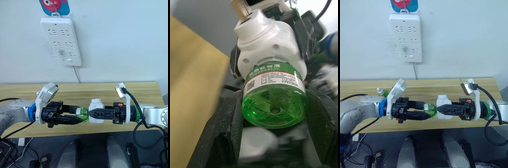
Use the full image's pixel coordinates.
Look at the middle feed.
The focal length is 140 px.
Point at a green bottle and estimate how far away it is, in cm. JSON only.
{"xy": [273, 101], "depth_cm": 8.3}
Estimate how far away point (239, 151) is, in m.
0.074
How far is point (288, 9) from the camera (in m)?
0.160
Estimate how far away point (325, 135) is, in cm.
6.5
